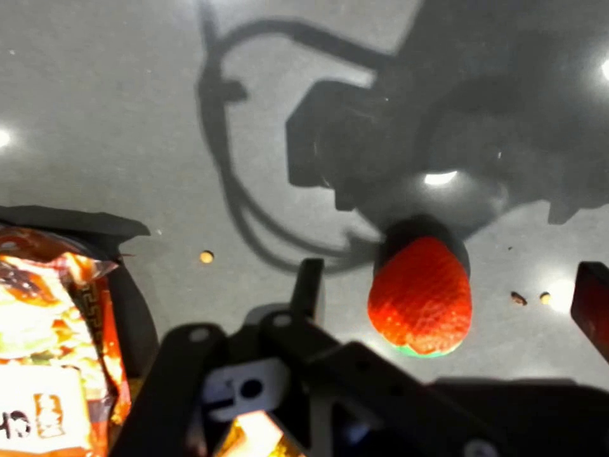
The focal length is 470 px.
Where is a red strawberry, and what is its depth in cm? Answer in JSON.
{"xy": [422, 298], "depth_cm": 18.4}
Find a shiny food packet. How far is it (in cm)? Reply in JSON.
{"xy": [17, 317], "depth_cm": 20.9}
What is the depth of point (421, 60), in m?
0.186
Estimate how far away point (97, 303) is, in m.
0.218
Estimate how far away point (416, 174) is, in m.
0.205
